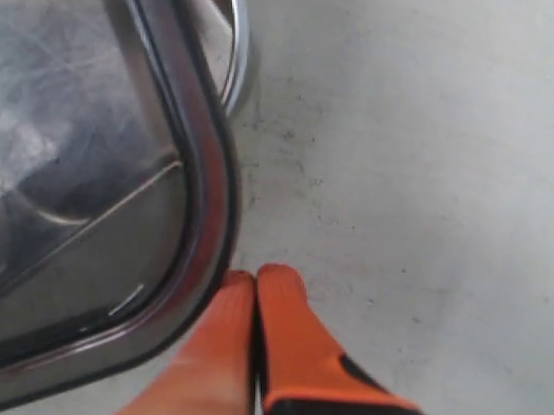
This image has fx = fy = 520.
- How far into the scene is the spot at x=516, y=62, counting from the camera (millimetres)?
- Approx. 162mm
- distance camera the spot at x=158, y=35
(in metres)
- Approx. 0.102m
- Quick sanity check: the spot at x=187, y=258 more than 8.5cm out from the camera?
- Yes
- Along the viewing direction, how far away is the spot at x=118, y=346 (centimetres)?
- Approx. 12.1cm
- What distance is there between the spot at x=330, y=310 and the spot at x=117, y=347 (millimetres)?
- Approx. 84mm
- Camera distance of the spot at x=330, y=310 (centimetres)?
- Approx. 18.4cm
